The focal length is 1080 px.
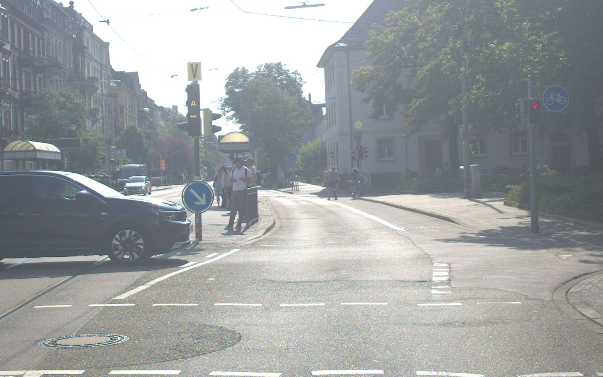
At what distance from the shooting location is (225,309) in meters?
11.5

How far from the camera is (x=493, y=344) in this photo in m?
9.18

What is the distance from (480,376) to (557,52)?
22.5 m

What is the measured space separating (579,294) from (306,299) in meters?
3.27

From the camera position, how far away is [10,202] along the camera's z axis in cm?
1717

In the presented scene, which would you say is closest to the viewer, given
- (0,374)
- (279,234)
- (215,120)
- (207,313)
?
(0,374)

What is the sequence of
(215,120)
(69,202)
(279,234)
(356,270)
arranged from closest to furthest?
(356,270) → (69,202) → (215,120) → (279,234)

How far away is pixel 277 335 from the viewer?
9.63 meters

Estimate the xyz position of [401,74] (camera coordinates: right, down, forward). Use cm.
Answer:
(661, -705, 6961)

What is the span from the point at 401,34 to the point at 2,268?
172ft

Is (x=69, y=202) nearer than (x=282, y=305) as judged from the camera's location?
No

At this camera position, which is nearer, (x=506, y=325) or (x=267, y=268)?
(x=506, y=325)

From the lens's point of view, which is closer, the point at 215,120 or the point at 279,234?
the point at 215,120

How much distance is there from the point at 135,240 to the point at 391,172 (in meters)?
60.9

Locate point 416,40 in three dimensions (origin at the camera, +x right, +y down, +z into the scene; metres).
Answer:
(7.30, -8.93, 67.10)

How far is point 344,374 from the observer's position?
783 centimetres

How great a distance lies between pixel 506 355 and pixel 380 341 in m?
1.17

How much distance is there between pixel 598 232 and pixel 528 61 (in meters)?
7.62

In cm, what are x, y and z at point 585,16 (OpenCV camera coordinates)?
(726, -425, 2736)

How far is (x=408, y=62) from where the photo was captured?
70.2m

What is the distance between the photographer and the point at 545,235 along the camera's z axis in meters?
23.6

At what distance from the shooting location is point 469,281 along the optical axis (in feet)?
45.4

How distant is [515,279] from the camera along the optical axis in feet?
45.7
